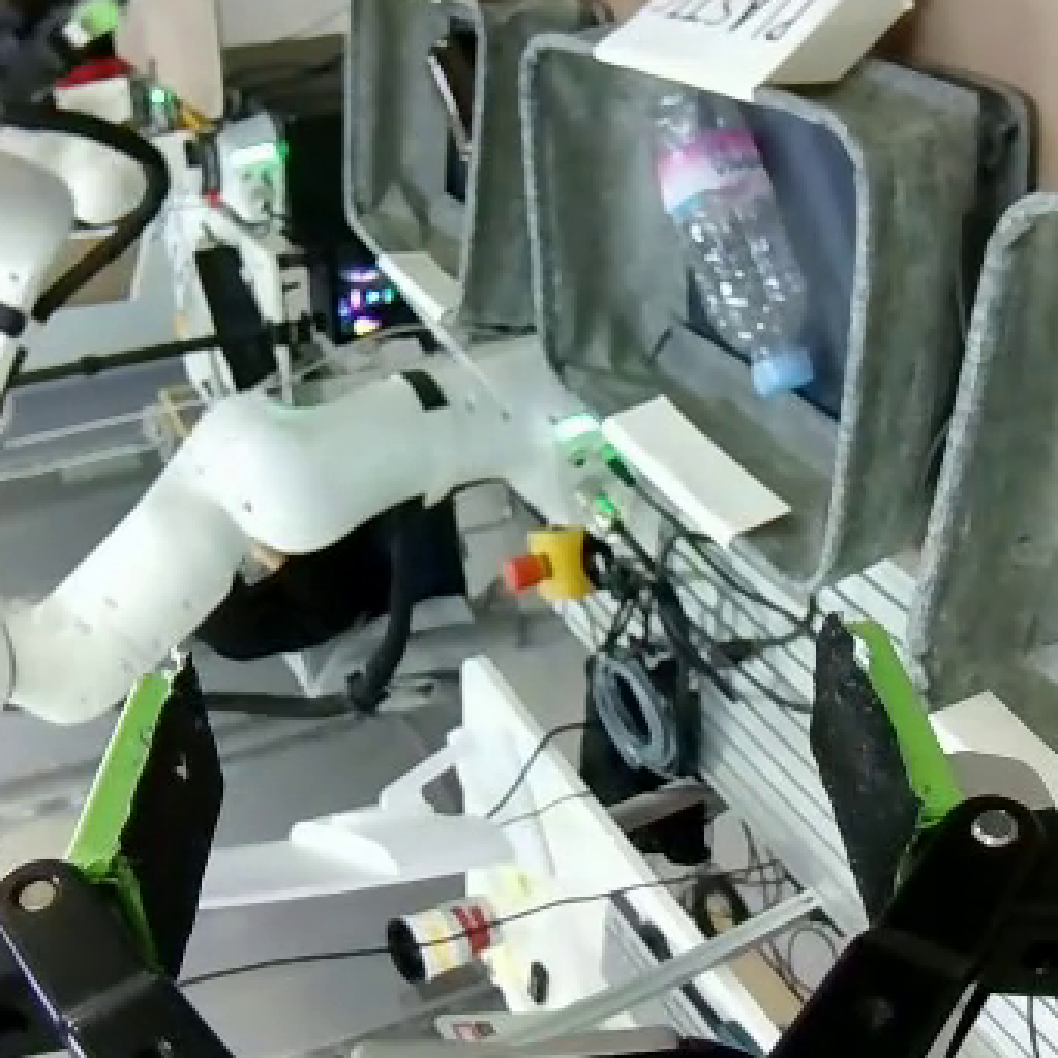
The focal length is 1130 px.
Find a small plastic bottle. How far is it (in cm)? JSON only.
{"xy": [718, 193], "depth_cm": 57.4}
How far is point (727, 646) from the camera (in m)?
0.987
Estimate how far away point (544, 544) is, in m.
1.152
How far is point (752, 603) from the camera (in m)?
0.943
